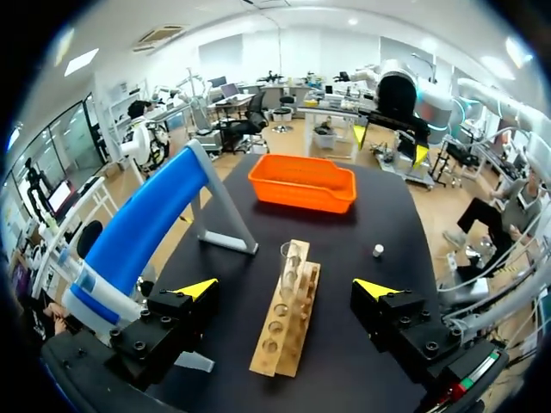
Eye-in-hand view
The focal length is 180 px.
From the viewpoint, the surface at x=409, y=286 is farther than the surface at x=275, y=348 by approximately 13 centimetres.
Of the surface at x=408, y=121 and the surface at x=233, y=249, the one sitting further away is the surface at x=233, y=249.
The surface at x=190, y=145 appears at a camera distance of 24 centimetres.
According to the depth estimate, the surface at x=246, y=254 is 42 centimetres from the camera.
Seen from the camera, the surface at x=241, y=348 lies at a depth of 27 centimetres.
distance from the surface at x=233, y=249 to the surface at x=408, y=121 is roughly 46 centimetres
